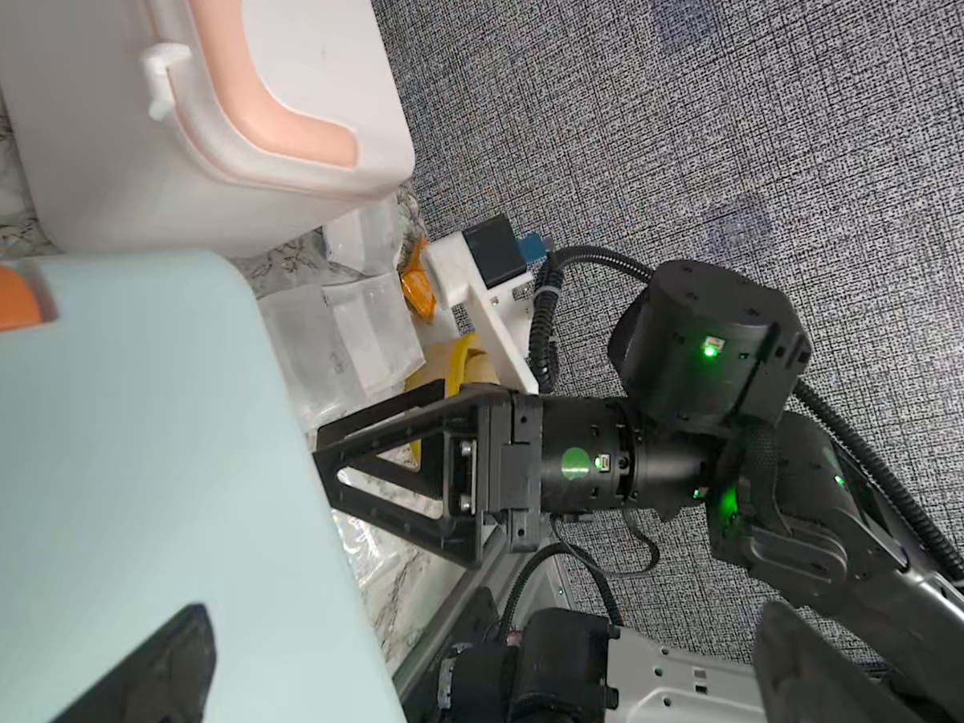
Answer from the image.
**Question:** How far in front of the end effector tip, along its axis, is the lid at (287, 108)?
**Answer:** 19.2 centimetres

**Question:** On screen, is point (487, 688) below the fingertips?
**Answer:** yes

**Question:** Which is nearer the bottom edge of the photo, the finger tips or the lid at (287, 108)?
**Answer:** the finger tips

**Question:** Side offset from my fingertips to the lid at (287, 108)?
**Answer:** 8.2 centimetres left

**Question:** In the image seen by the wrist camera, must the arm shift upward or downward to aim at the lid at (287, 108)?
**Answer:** up

